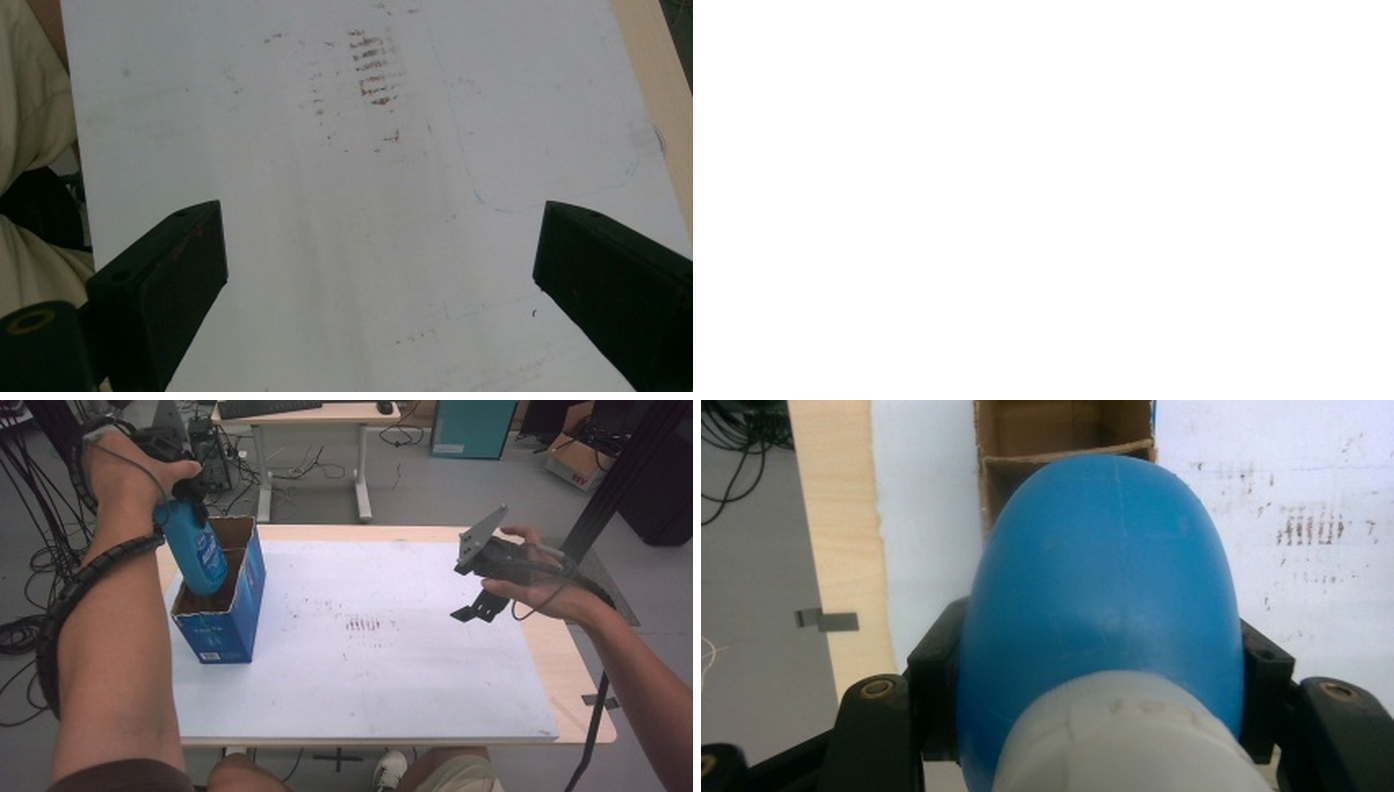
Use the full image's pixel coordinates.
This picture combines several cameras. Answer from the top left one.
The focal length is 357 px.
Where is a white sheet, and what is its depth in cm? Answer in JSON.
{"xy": [327, 203], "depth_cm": 28.7}
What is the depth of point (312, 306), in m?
0.274
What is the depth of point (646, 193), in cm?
33.6
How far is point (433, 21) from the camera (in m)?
0.328
